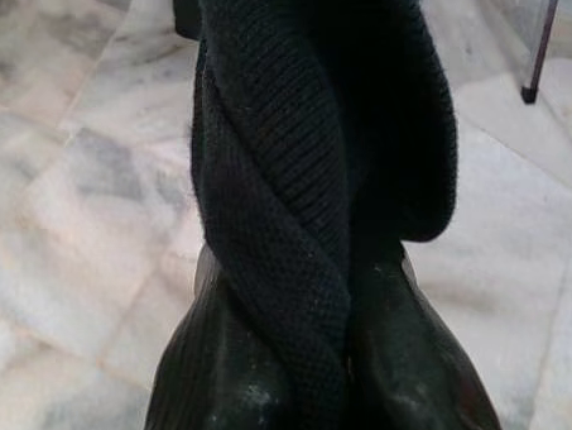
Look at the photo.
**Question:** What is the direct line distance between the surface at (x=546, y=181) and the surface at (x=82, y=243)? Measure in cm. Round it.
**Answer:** 81 centimetres.

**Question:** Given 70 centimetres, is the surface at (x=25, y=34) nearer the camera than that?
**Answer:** No.

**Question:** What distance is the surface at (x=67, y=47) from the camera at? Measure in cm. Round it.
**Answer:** 98 centimetres.

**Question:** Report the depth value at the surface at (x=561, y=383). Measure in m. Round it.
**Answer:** 0.78 metres.

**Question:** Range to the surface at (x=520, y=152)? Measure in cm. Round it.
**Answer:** 98 centimetres.

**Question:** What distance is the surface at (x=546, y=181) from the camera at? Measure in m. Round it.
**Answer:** 0.95 metres.

